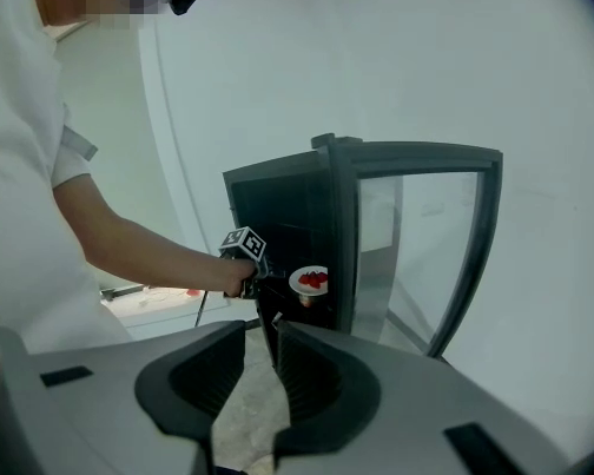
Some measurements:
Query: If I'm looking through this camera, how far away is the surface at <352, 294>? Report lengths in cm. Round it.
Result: 27cm
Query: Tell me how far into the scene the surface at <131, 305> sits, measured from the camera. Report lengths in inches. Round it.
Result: 34in
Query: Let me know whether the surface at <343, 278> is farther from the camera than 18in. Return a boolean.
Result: False
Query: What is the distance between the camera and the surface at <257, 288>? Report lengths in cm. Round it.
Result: 43cm
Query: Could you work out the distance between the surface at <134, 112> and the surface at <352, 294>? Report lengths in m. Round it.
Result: 1.27m
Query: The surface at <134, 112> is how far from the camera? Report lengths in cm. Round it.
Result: 60cm
